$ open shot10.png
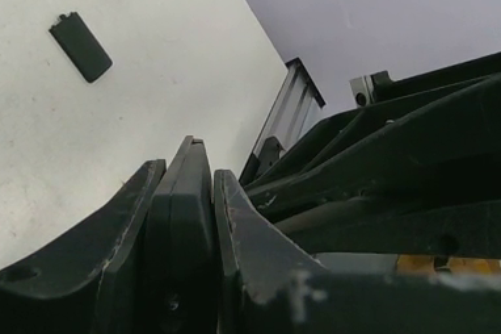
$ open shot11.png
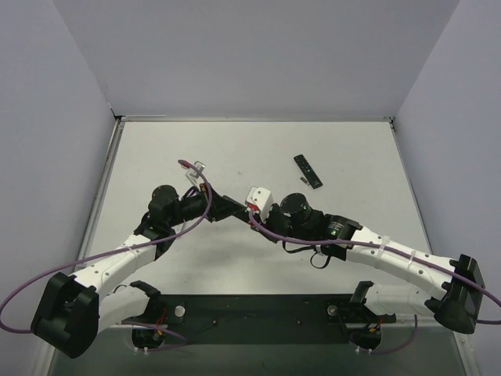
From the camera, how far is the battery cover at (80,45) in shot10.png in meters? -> 0.436 m
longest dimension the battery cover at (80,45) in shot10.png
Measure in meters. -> 0.058 m
